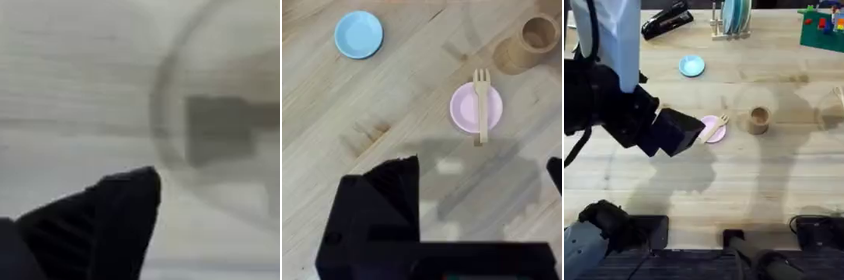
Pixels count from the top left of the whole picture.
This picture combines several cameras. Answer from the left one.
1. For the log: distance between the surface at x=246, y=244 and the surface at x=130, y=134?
Roughly 10 centimetres.
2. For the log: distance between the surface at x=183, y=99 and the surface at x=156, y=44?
Roughly 4 centimetres.
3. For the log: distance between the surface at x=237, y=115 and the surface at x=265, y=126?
Roughly 2 centimetres.
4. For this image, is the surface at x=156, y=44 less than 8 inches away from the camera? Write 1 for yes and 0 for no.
0
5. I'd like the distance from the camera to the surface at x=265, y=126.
The depth is 35 centimetres.
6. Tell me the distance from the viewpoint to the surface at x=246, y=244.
Roughly 36 centimetres from the viewpoint.
